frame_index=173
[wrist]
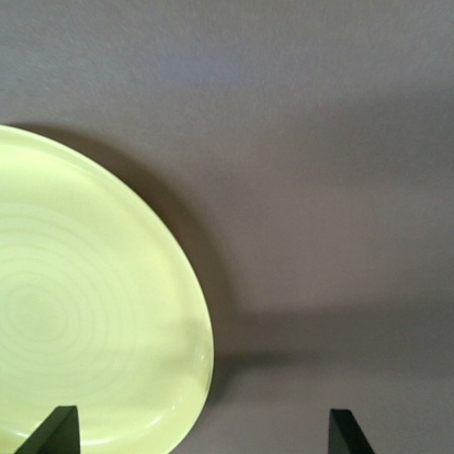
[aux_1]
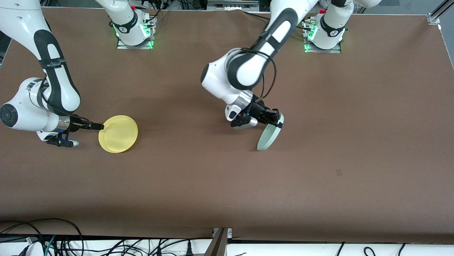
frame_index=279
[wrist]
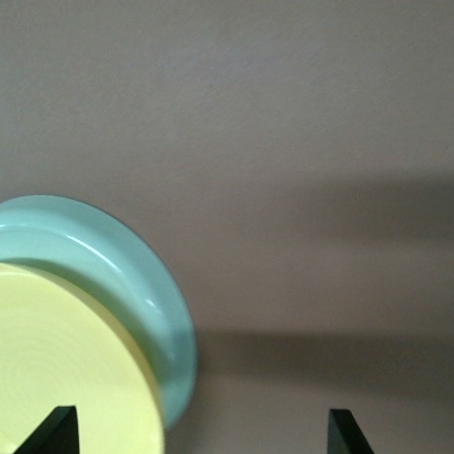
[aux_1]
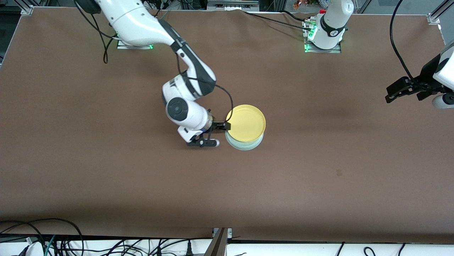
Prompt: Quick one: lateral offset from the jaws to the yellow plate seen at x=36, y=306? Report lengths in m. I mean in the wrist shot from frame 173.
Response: left by 0.084 m

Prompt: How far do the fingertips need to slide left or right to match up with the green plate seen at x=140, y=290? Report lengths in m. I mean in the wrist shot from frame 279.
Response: left by 0.040 m

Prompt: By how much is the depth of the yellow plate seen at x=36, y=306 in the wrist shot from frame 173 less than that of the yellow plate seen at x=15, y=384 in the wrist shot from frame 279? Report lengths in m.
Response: 0.073 m

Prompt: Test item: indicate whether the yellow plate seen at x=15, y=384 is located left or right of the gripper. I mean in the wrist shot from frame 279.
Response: left

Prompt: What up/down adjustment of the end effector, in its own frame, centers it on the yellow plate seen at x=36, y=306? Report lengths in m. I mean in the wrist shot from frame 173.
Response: up by 0.035 m

